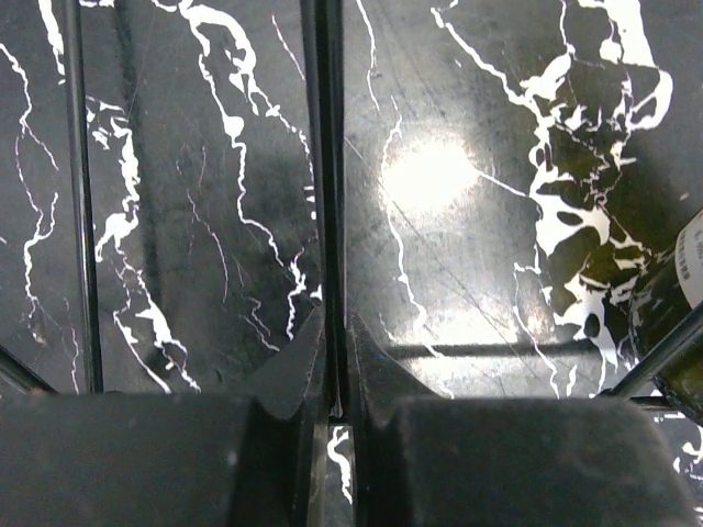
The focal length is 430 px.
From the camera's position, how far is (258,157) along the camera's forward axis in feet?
0.506

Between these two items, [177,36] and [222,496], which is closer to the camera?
[222,496]

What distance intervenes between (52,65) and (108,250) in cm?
6.7

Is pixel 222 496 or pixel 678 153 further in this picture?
pixel 678 153

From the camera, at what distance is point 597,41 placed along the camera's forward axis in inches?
5.85

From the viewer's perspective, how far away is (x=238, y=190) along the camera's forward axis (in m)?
0.156

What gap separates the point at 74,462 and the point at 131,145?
5.79 inches

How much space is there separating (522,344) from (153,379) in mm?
144

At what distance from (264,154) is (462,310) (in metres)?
0.094

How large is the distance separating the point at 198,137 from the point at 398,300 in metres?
0.094

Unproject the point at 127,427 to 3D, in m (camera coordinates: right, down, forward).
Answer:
(-0.016, 0.012, 0.032)

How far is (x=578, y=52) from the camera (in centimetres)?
14.9

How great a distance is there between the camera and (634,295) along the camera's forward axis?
159 mm

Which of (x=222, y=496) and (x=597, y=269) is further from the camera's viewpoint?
(x=597, y=269)

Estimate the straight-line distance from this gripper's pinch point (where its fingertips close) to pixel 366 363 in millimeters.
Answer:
45

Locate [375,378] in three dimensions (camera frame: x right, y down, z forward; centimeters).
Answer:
(0.7, 2.4, 9.4)

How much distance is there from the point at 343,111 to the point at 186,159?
0.193 ft

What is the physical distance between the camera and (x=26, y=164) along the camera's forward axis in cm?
15.4

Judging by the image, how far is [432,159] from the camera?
15.5 cm

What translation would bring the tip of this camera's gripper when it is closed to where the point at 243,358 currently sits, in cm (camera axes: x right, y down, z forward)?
(-3.7, 1.7, 1.7)

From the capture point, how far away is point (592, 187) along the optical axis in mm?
156

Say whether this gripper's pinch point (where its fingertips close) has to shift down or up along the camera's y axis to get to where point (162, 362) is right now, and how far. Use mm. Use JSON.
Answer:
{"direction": "down", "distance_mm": 19}

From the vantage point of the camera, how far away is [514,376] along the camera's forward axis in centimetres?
16.7

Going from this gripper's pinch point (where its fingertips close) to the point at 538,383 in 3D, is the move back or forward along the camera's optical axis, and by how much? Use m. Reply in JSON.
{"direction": "forward", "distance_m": 0.019}

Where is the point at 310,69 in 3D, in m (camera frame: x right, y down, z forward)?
(-0.011, -0.068, 0.148)
